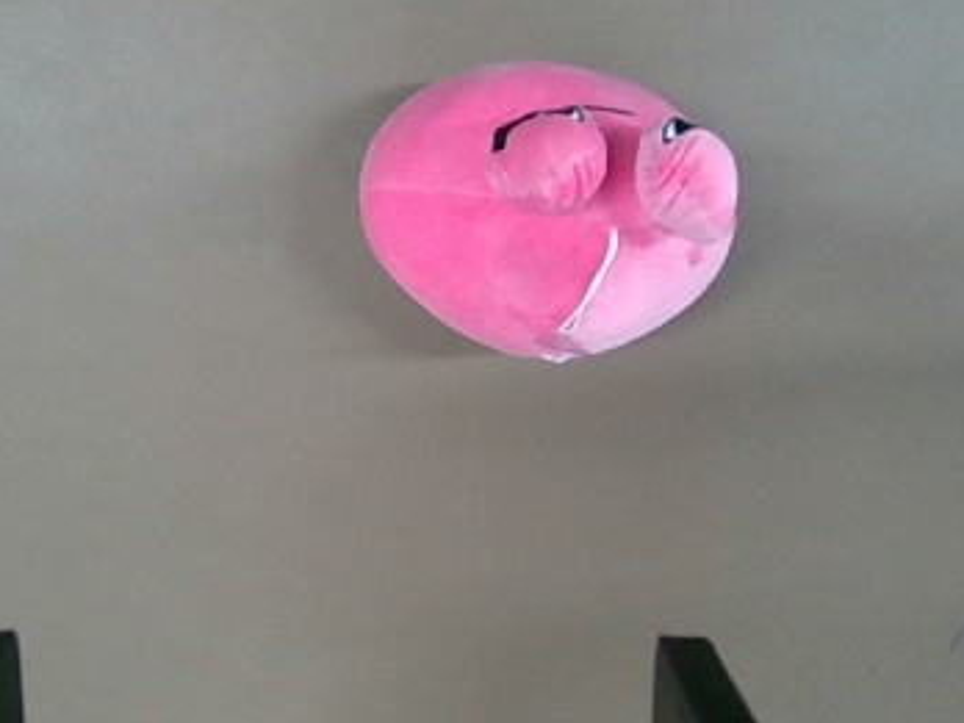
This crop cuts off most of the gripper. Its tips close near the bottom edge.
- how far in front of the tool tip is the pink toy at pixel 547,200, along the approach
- Around 28.5 centimetres forward.
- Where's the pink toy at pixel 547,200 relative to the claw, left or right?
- The answer is right.
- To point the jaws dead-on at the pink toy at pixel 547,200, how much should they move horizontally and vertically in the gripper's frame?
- Move 6.8 centimetres right and 7.6 centimetres up.
